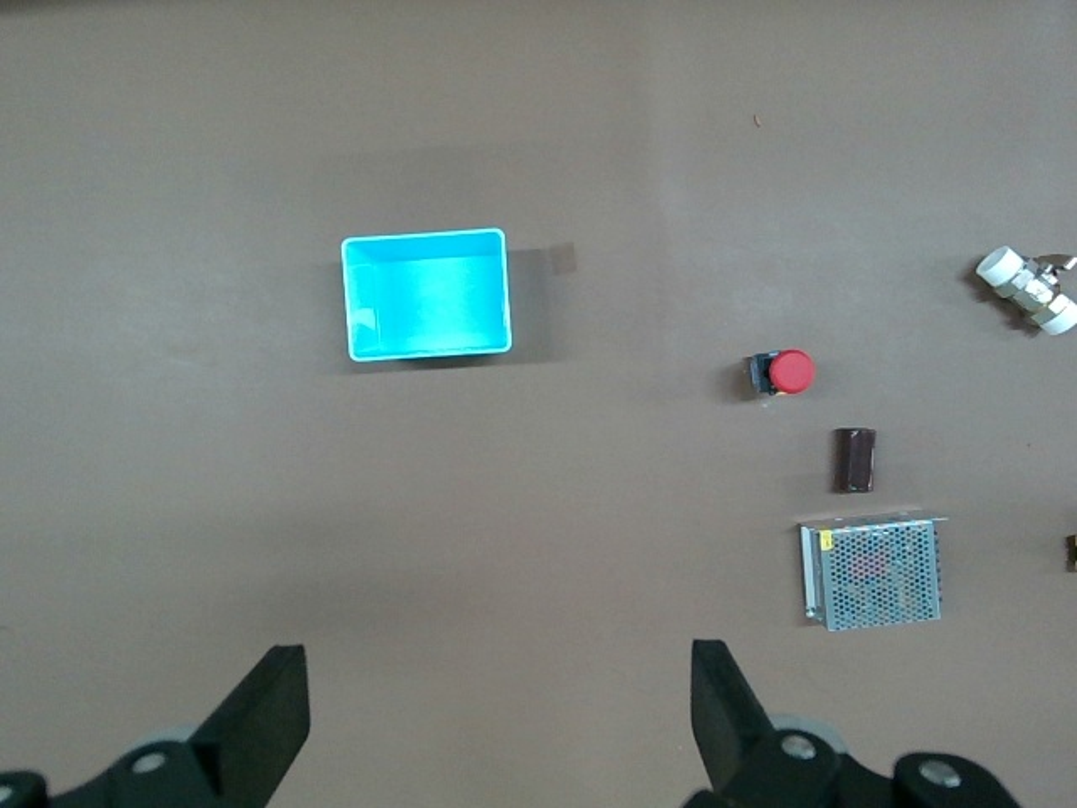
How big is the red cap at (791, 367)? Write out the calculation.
Real size ~ 3.8 cm
Edge pixels: (791, 349), (791, 393)
Size in the image = 393 - 349 = 44 px
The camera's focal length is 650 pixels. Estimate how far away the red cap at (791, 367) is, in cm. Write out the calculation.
Distance = focal length * real size / size in the image = 650 * 3.8 / 44 = 56.1 cm
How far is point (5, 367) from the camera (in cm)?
64.6
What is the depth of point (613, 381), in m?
0.642
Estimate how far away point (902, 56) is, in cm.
62.2
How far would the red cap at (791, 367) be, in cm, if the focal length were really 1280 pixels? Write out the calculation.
Distance = focal length * real size / size in the image = 1280 * 3.8 / 44 = 110.5 cm
